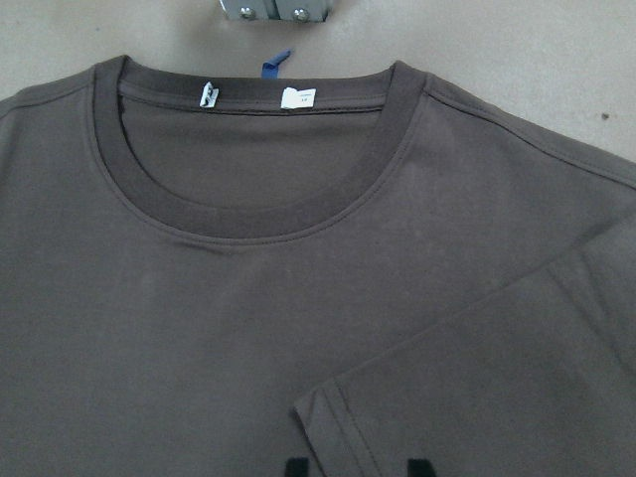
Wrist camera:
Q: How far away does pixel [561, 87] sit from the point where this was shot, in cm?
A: Its depth is about 25.0 cm.
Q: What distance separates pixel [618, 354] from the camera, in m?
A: About 0.208 m from the camera.
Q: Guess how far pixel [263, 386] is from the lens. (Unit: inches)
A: Estimated at 8.7 in.
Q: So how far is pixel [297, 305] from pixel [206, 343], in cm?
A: Roughly 5.0 cm.
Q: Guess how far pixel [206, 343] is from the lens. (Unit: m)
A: Close to 0.230 m.
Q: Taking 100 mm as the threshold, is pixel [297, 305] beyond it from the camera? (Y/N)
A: Y
